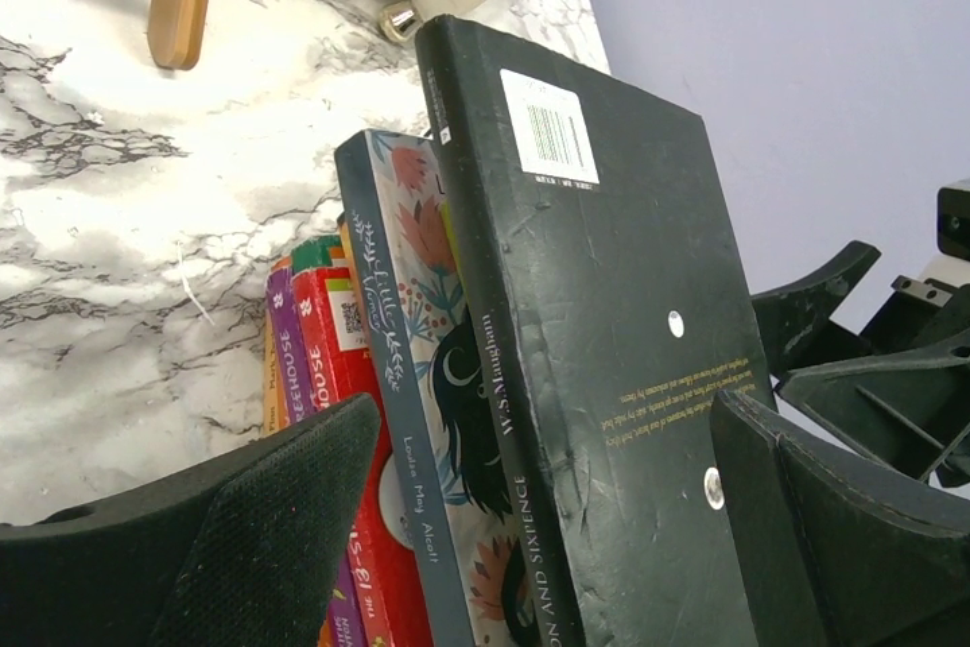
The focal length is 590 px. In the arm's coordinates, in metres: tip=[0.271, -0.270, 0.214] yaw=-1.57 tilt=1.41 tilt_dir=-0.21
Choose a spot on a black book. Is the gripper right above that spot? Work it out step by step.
Black book: pixel (602, 272)
Spot straight below the gripper: (534, 405)
Offset right in the image ≈ 0.023 m
Offset up in the image ≈ 0.048 m
Image right, in the arm's axes = (cos(yaw), sin(yaw)) = (cos(-1.57), sin(-1.57)) = (0.001, -1.000)
Image up, in the arm's axes = (-sin(yaw), cos(yaw)) = (1.000, 0.001)
Move = offset right × image right + offset up × image up = 0.023 × (0.001, -1.000) + 0.048 × (1.000, 0.001) = (0.048, -0.023) m
Goal = tip + move = (0.271, -0.270) + (0.048, -0.023) = (0.319, -0.293) m
Distance to move = √(0.048² + (-0.023)²) = 0.053 m
Lined up (within 0.02 m)? 0.053 ≥ 0.02, so no
